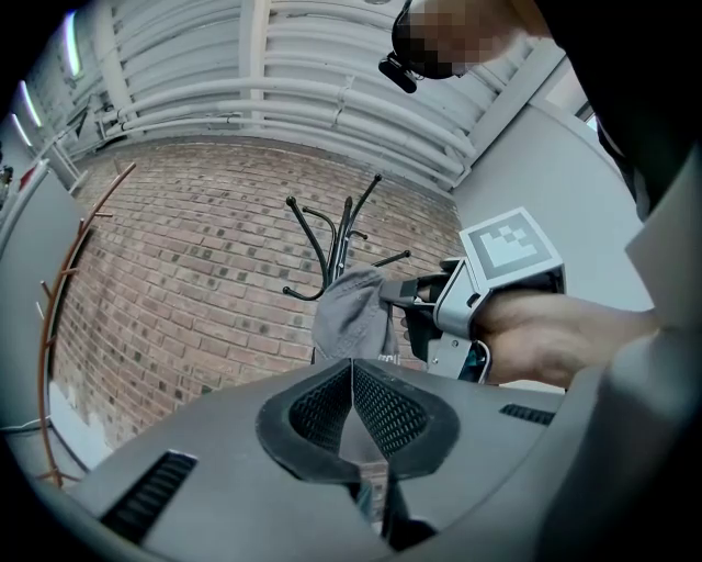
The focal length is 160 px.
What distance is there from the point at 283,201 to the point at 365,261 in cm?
53.3

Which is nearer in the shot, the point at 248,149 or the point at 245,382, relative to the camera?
the point at 245,382

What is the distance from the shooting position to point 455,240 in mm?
1083

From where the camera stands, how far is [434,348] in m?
0.137

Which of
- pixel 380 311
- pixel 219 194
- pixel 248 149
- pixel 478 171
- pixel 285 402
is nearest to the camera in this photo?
pixel 285 402

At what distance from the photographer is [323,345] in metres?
0.194

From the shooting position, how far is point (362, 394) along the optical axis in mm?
91

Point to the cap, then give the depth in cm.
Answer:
[352, 312], 20.1 cm

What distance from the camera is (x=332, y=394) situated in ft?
0.270

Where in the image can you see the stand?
(328,237)

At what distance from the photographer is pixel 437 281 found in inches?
6.22

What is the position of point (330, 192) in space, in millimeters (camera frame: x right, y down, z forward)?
(-118, -509, 898)

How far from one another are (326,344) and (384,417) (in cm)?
13.0

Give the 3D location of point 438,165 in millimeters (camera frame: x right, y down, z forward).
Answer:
(680, -894, 1054)

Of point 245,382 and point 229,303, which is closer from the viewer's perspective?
point 245,382

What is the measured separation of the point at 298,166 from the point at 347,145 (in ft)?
1.458

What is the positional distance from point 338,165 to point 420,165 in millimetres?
621

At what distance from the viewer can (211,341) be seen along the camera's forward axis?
48.2 centimetres

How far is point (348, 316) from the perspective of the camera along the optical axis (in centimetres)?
19.9
